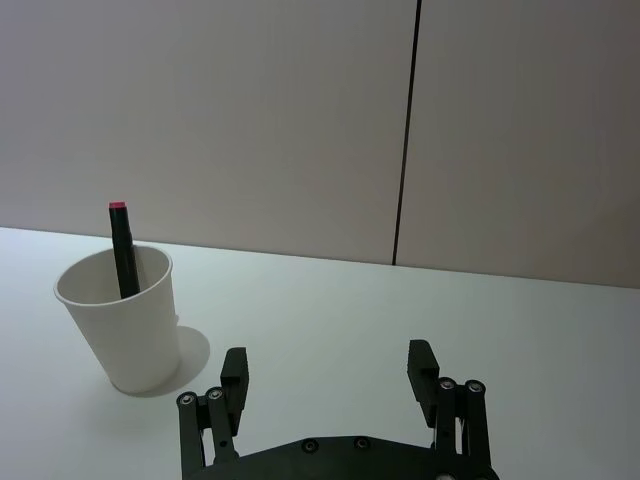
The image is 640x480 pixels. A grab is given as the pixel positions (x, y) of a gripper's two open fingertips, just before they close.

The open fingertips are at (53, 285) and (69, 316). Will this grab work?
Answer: No

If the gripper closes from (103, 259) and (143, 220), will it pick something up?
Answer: Yes

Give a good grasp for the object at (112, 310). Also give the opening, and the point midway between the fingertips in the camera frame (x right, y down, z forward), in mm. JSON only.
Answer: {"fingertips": [[105, 227], [158, 237]], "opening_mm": 60, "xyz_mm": [-172, -7, 363]}

